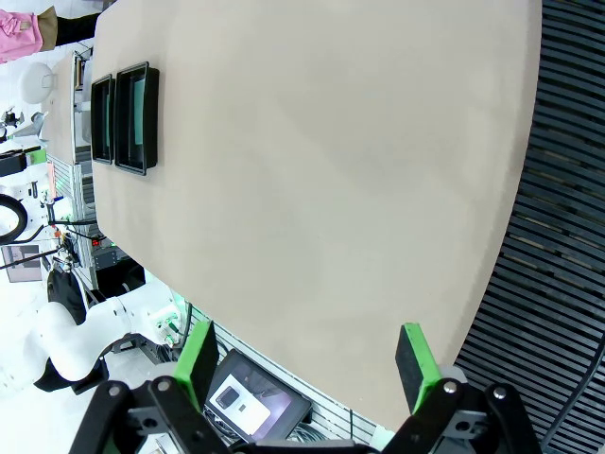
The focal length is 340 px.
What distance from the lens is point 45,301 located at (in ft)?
7.623

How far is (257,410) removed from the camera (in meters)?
0.650

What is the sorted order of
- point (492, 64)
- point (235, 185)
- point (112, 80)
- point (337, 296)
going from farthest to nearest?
1. point (112, 80)
2. point (235, 185)
3. point (337, 296)
4. point (492, 64)

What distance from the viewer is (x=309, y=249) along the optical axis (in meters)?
0.358

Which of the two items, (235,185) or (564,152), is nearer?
(564,152)

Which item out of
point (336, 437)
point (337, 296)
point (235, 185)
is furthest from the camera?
point (336, 437)

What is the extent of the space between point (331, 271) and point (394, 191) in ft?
0.365

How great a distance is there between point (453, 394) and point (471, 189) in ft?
0.629

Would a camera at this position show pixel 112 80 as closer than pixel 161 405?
No

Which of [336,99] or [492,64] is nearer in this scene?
[492,64]

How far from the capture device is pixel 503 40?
7.41 inches

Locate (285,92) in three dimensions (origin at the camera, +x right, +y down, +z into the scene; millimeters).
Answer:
(-18, -149, 328)

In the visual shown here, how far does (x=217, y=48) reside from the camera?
0.376m

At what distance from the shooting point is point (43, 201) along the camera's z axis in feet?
6.495

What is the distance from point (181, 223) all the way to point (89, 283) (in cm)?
213.3

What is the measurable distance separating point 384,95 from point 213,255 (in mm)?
328

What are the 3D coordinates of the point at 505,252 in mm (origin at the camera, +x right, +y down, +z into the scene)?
(145, 11, 211)

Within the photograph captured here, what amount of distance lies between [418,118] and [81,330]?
2.815 ft

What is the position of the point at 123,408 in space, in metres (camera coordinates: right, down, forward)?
(-0.055, 0.053, 0.084)

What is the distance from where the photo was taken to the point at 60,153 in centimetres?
154.6

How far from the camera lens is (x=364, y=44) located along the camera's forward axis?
0.260m

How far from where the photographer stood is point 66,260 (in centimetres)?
176.5

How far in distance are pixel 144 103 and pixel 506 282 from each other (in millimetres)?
538
